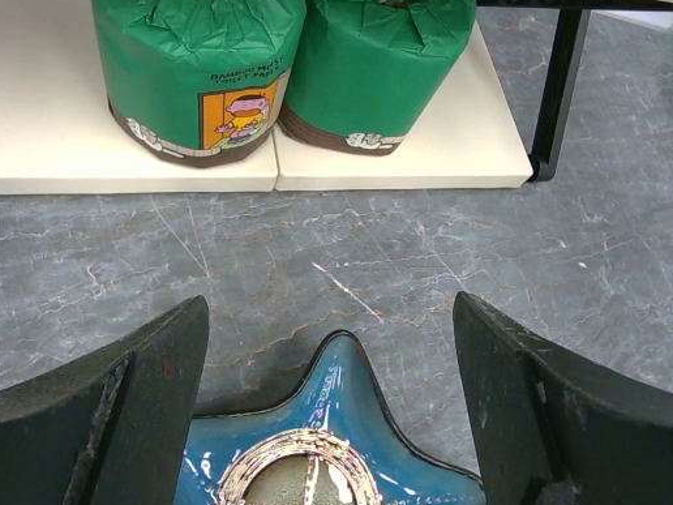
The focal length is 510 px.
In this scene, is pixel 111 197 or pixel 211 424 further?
pixel 111 197

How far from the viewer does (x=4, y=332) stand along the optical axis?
301mm

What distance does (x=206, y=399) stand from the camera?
1.059 feet

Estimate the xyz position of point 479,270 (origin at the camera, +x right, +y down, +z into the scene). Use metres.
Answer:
(0.119, 0.015, 0.425)

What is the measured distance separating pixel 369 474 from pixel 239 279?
15.4cm

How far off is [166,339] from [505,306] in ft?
1.17

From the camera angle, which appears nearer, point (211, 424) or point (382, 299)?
point (211, 424)

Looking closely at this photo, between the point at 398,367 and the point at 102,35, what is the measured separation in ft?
0.92

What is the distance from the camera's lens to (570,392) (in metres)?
0.08

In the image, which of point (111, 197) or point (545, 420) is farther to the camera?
point (111, 197)

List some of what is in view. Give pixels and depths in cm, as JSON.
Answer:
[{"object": "green rolls", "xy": [192, 52], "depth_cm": 24.8}]

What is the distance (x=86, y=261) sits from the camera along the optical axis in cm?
33.1

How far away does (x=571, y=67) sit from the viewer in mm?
430

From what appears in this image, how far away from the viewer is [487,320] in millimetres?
119

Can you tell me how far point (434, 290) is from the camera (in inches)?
15.93

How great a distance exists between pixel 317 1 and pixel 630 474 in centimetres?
29.3

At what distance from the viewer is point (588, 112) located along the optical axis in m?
0.55

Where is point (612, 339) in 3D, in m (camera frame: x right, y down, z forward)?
(0.239, 0.076, 0.442)
